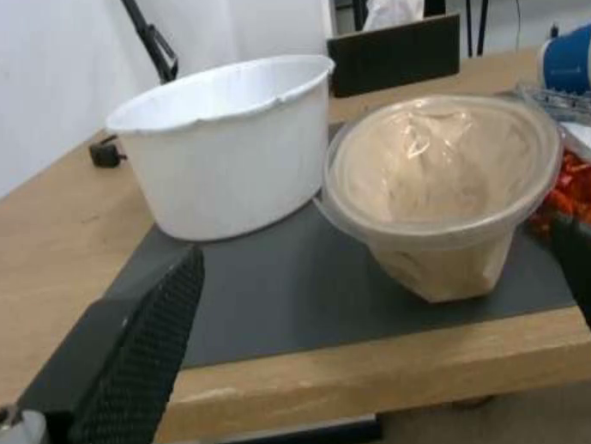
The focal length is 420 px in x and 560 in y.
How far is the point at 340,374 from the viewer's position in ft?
0.764

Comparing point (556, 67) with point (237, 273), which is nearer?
point (237, 273)

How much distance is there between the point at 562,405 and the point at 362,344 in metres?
1.112

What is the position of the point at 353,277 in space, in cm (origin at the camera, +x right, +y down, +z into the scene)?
(4.3, 3.0, 29.9)

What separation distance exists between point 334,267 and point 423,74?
1.586 feet

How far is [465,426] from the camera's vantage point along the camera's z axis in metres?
1.082

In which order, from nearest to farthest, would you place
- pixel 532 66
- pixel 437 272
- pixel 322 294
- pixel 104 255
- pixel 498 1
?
1. pixel 437 272
2. pixel 322 294
3. pixel 104 255
4. pixel 532 66
5. pixel 498 1

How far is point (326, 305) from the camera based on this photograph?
28.2cm

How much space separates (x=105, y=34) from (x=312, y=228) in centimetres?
64.3

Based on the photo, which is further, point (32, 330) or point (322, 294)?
point (32, 330)

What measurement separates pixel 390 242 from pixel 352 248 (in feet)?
0.448

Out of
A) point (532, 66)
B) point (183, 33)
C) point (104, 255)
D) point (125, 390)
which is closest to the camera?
point (125, 390)

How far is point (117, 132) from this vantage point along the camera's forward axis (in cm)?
36.9

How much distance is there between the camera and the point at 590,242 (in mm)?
91

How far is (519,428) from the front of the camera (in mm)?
1044

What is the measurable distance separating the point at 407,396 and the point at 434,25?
1.883 ft

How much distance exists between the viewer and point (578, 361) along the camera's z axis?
0.684 feet

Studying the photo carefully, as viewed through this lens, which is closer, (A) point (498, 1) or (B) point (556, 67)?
(B) point (556, 67)

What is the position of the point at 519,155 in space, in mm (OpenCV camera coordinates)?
(150, -33, 263)

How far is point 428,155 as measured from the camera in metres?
0.322

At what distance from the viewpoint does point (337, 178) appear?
25.6 cm

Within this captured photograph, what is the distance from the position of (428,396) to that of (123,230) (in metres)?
0.344

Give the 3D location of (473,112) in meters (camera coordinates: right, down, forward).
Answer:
(0.151, -0.070, 0.336)
